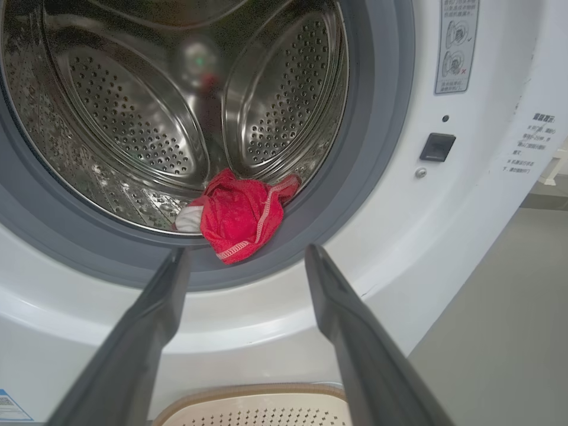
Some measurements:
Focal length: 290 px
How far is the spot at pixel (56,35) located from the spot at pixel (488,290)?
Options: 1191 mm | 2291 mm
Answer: 1191 mm
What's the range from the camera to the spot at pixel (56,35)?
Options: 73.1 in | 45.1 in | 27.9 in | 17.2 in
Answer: 17.2 in
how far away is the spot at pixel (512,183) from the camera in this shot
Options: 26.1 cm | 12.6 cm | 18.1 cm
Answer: 26.1 cm
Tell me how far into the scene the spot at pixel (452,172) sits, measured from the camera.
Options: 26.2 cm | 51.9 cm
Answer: 26.2 cm
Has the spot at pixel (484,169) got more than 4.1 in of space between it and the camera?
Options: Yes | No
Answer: Yes
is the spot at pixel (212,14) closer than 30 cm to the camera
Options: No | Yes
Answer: No
